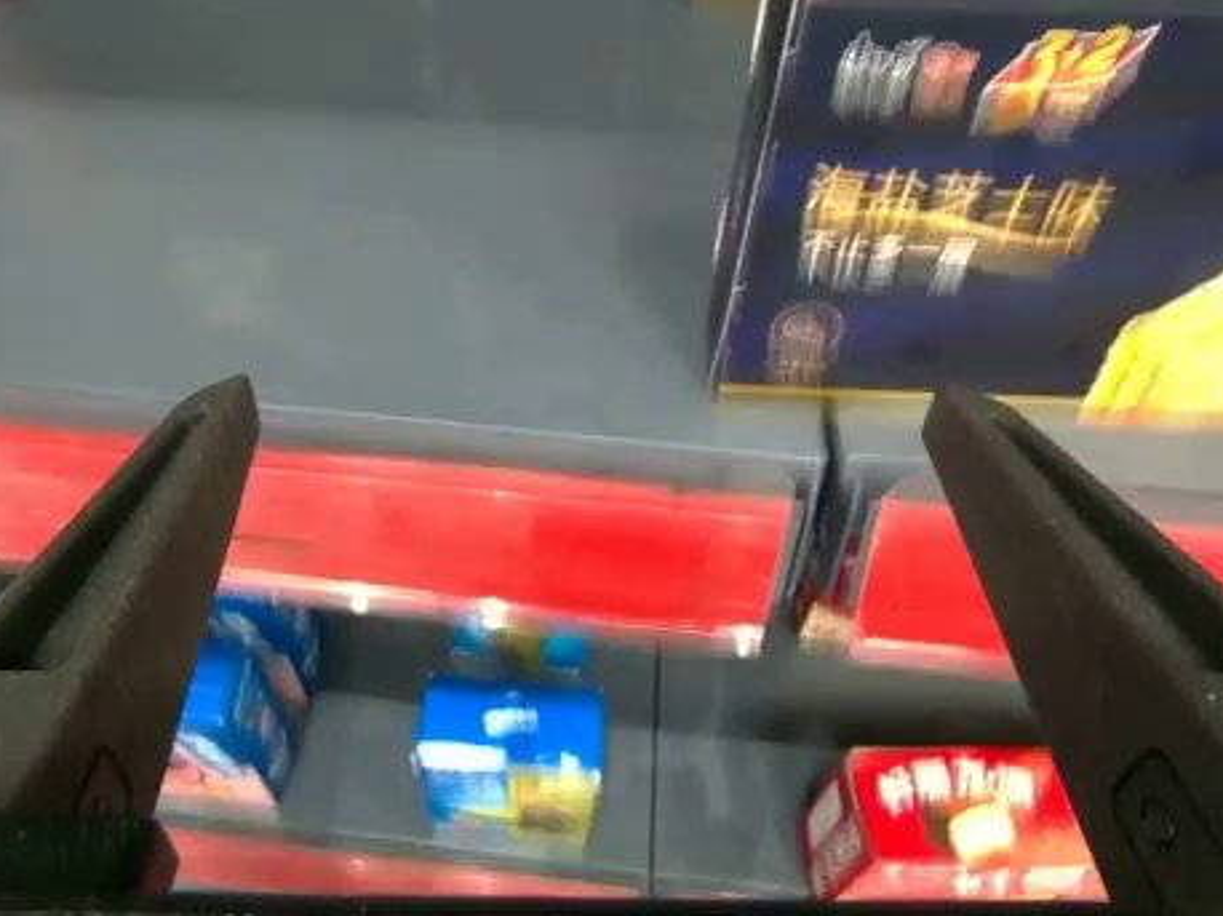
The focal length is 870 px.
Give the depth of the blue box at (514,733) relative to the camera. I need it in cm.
Roughly 43.3 centimetres

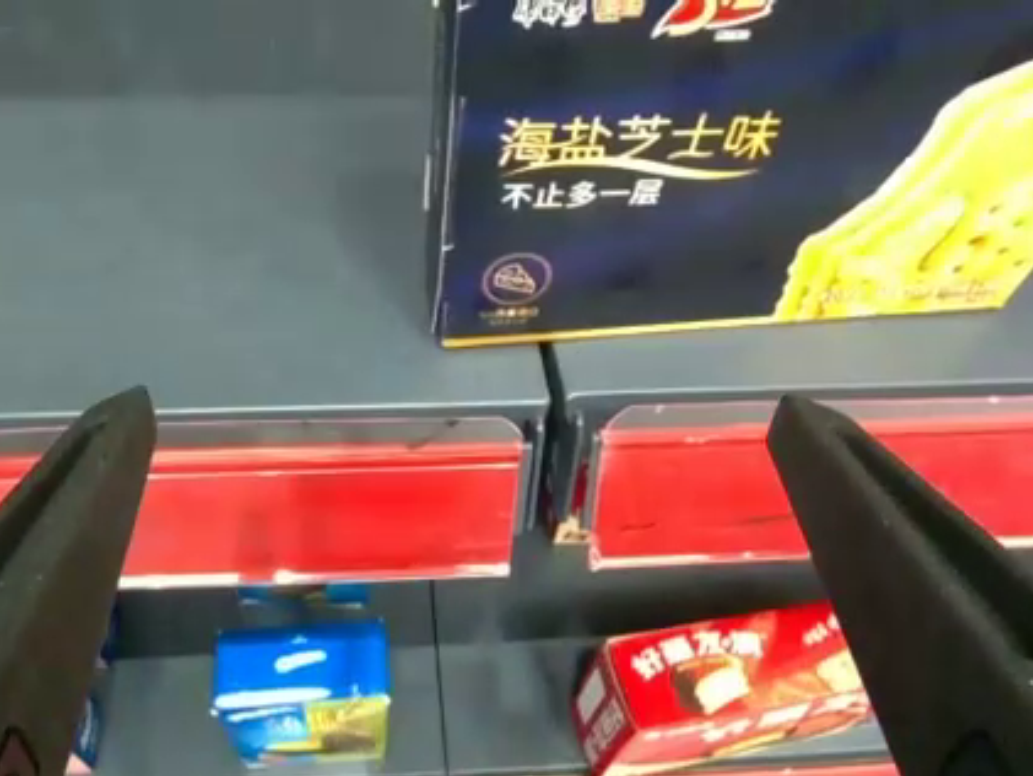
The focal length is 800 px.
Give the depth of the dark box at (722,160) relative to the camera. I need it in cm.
Roughly 17.1 centimetres

